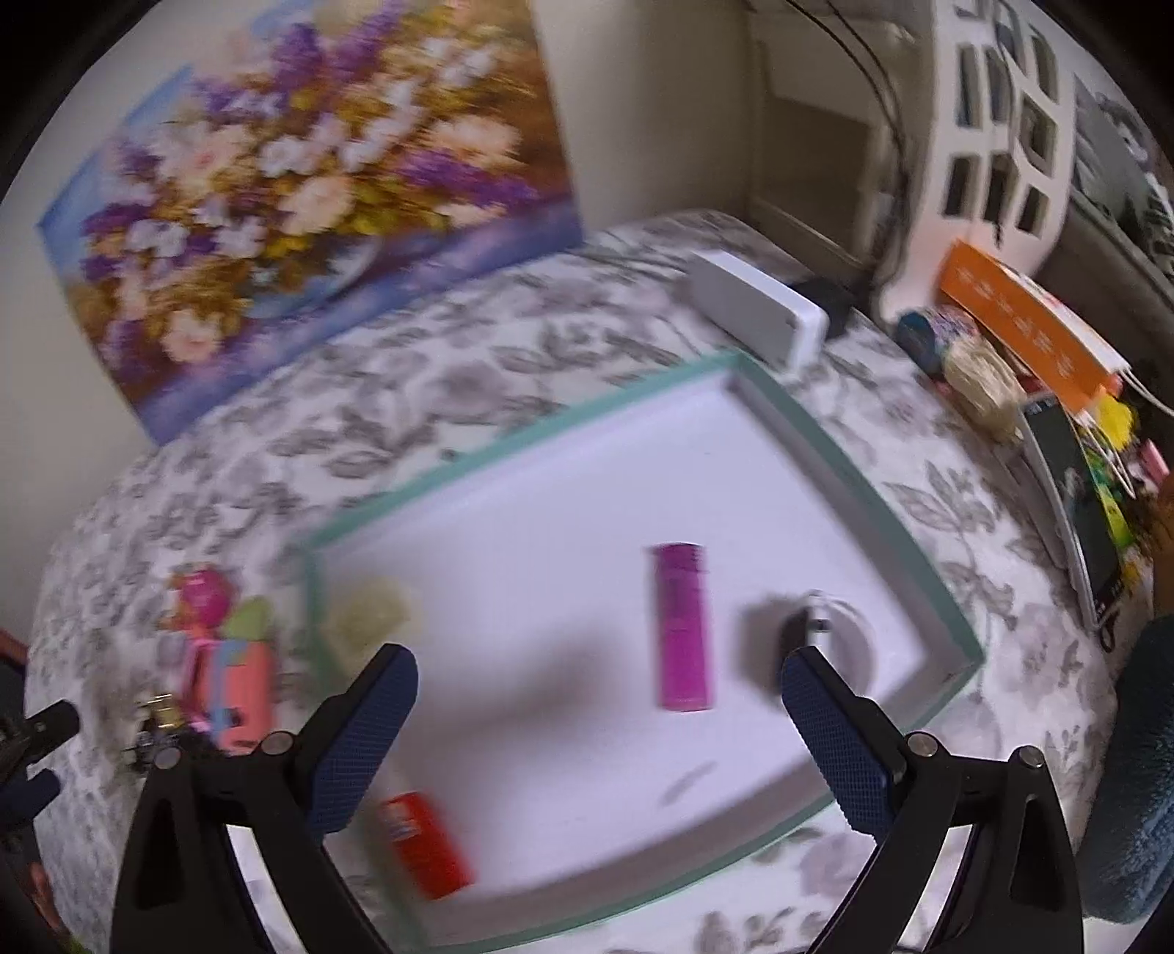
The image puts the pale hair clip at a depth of 20 cm.
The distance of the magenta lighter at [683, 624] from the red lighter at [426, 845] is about 15 cm.
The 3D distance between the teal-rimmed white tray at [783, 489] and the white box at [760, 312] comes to 13 cm.
